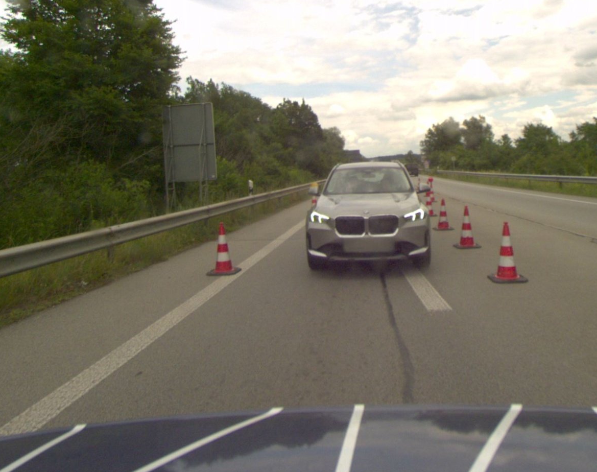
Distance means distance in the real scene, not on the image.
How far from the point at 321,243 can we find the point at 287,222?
27.3 ft

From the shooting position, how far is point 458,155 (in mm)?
70847

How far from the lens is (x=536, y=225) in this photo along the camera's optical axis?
11.4 meters

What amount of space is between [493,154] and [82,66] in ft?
210

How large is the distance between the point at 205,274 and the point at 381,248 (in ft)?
10.8

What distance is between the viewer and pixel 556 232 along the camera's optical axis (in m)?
10.1

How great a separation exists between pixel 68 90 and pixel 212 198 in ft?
17.5

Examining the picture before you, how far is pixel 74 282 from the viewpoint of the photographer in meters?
7.31

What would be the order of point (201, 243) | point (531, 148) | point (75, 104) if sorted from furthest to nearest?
point (531, 148), point (75, 104), point (201, 243)

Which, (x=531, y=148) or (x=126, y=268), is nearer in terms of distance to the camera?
(x=126, y=268)

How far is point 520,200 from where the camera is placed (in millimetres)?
18061

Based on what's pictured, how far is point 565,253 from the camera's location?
7859 millimetres

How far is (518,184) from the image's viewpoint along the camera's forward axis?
2665 cm

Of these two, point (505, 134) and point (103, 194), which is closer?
point (103, 194)

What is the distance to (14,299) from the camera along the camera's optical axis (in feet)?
20.8

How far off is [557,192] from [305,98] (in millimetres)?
34059

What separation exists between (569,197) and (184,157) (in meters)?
15.3

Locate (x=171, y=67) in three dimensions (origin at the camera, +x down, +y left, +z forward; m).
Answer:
(-5.29, 3.86, 14.60)

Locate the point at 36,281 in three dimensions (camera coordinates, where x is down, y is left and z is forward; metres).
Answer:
(0.53, 3.36, 6.76)

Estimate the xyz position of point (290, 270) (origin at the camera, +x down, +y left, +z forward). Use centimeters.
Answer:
(54, 7, 787)

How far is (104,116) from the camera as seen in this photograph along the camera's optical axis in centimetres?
1408

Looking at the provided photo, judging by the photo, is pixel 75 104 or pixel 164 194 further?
pixel 164 194

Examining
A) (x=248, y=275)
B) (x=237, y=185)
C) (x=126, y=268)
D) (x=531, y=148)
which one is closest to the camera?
(x=248, y=275)
